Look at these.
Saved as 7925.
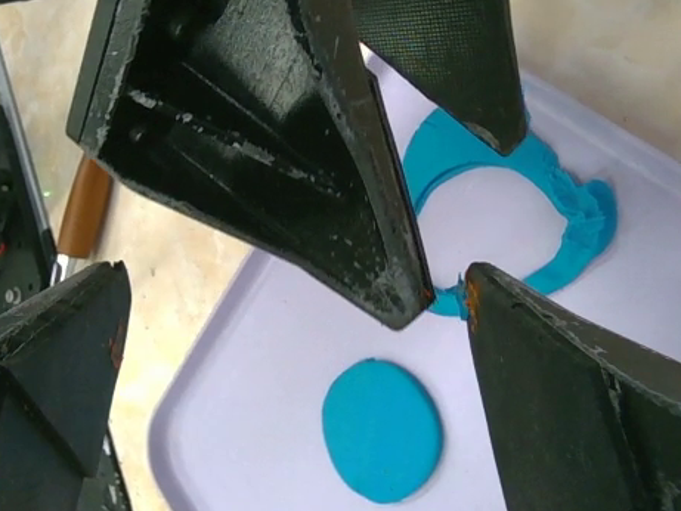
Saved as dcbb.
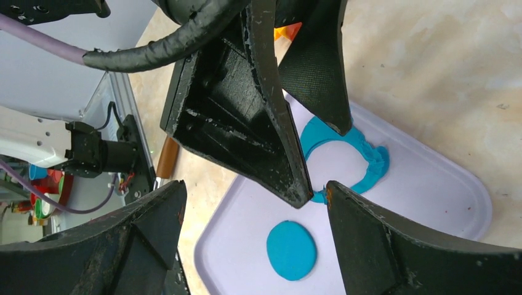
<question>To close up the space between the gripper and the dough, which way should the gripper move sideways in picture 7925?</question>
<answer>Right.</answer>
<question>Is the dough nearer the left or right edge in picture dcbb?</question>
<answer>Right.</answer>
